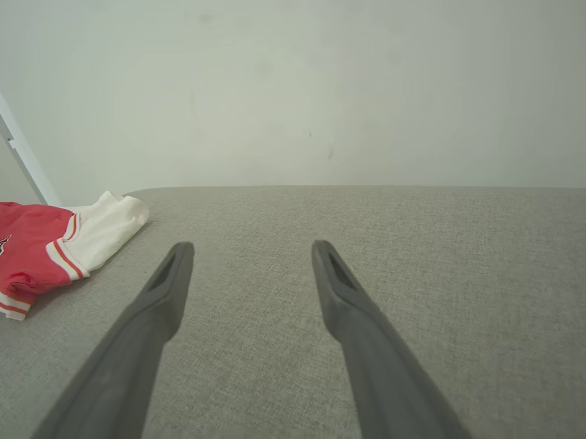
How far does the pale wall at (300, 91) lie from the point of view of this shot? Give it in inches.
18.2 in or so.
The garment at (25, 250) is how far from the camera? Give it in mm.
That's 287 mm.
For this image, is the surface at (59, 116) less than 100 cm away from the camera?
yes
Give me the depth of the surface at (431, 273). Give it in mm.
171 mm, roughly.
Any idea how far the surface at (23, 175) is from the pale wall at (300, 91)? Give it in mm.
Around 970 mm.
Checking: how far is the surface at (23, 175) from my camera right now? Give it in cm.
It's roughly 88.0 cm from the lens.
